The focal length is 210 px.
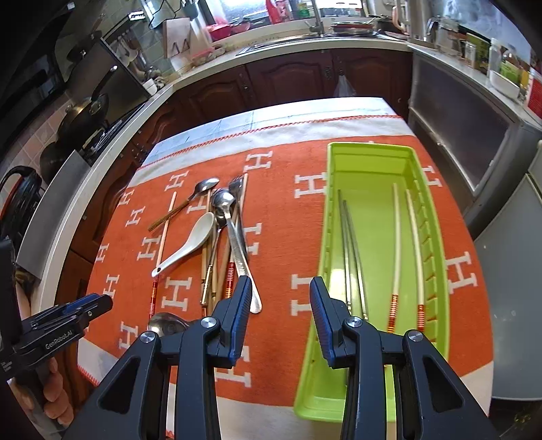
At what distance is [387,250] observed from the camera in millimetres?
207

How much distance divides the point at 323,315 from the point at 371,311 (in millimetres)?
124

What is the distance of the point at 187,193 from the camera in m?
0.341

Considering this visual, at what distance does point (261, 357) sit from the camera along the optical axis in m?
0.181

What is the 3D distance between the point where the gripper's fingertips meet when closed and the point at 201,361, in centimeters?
7.8

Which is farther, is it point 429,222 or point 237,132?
point 237,132

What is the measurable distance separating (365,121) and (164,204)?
1.357 feet

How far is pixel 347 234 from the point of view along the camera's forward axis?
229mm

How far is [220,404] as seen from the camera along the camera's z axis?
0.157 metres

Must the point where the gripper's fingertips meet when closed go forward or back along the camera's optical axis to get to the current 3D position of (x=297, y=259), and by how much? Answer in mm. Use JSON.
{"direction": "forward", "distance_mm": 101}

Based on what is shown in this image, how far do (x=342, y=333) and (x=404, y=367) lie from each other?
31 mm

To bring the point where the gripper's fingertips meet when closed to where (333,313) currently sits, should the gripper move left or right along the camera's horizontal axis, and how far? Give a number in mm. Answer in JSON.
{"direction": "right", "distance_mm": 22}

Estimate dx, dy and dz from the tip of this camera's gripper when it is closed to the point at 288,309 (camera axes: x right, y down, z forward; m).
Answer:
(0.007, 0.042, 0.074)

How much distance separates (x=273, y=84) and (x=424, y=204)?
85.3 centimetres

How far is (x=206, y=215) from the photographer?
271mm

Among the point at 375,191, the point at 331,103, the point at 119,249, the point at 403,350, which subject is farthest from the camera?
the point at 331,103

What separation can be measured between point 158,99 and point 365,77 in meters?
0.884

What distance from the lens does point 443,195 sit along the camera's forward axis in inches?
8.79

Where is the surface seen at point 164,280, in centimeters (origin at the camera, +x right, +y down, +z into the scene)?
(-16.1, 6.8, 25.6)

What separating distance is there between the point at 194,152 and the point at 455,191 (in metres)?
0.850

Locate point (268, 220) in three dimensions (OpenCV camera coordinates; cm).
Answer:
(-1.4, -1.6, 26.7)

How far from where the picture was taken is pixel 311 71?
2.257 ft

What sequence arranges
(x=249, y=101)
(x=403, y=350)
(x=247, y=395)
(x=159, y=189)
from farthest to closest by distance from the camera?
(x=249, y=101) → (x=159, y=189) → (x=247, y=395) → (x=403, y=350)

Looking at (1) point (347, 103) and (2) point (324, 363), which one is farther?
(1) point (347, 103)

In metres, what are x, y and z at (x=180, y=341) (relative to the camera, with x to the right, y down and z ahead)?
(-0.041, 0.046, 0.071)

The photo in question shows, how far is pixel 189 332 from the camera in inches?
2.75
